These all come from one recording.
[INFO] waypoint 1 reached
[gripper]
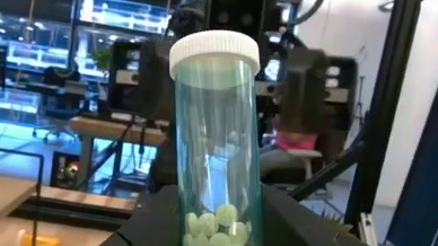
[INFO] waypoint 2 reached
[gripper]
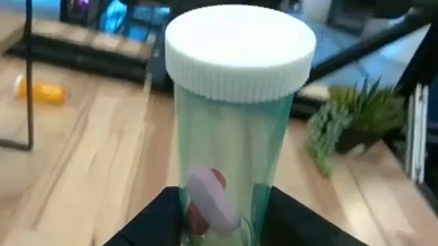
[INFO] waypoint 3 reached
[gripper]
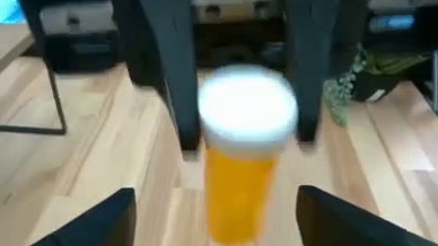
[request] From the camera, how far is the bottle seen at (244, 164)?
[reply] approximately 10 centimetres
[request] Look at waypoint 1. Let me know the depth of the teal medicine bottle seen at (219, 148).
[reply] approximately 10 centimetres
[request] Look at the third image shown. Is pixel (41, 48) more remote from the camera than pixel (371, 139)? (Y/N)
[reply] N
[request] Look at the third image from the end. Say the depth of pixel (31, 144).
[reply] approximately 363 centimetres
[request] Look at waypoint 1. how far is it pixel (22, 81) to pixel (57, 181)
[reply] approximately 178 centimetres
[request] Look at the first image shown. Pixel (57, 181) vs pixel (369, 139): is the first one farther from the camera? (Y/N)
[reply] Y
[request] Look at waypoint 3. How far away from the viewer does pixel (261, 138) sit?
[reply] approximately 9 centimetres
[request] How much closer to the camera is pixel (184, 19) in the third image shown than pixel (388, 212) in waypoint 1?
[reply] 361 centimetres
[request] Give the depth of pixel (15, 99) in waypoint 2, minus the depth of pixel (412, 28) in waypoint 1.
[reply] -21 centimetres
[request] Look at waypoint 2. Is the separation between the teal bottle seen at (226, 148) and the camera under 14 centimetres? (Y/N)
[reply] Y
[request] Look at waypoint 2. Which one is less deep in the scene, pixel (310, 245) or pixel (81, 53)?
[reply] pixel (310, 245)
